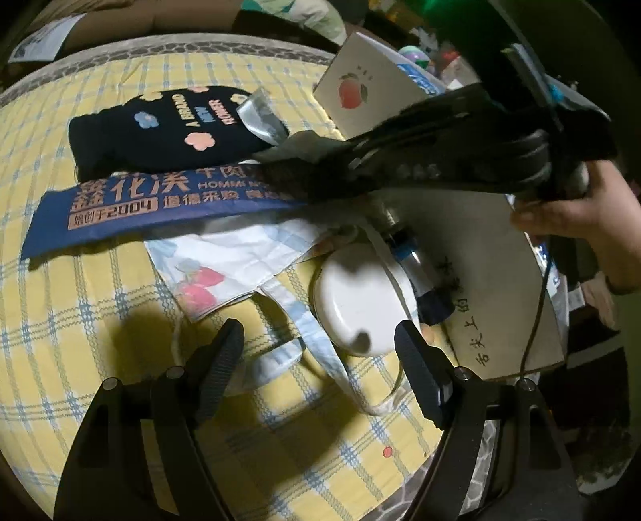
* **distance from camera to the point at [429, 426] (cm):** 15.9
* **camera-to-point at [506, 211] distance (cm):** 14.3
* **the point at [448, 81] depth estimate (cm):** 43.5
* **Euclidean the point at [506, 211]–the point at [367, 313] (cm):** 12.9
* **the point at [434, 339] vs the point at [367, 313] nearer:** point at [367, 313]
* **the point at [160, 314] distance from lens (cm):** 11.3
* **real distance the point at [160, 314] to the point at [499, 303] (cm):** 23.9
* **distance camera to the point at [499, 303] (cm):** 16.1
